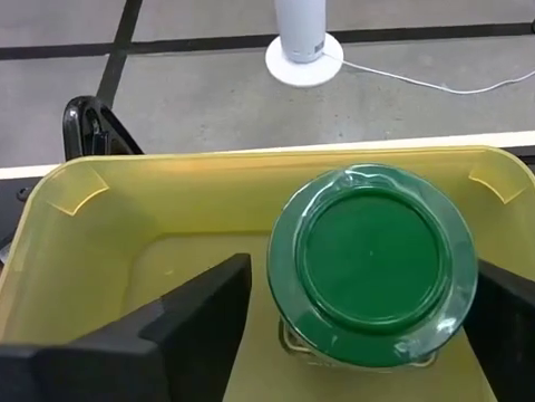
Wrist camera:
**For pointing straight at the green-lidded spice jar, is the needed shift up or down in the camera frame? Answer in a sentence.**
To point right at the green-lidded spice jar, the image-frame shift for the gripper is up.

